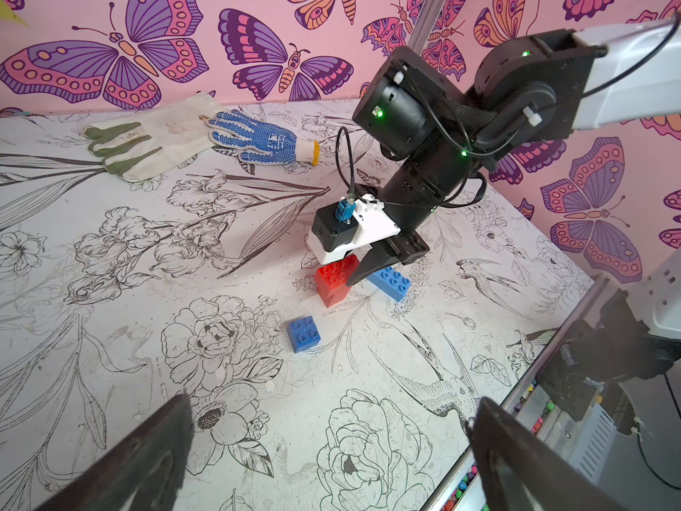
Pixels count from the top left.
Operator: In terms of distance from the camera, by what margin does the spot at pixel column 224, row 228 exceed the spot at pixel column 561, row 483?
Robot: 36.7 cm
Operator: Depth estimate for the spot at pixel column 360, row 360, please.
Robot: 37.9 cm
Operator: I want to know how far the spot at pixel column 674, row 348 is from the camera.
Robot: 35.6 cm
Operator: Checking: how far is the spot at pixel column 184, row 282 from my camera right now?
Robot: 36.7 cm
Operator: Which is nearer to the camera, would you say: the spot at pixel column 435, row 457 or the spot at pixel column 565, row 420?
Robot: the spot at pixel column 435, row 457
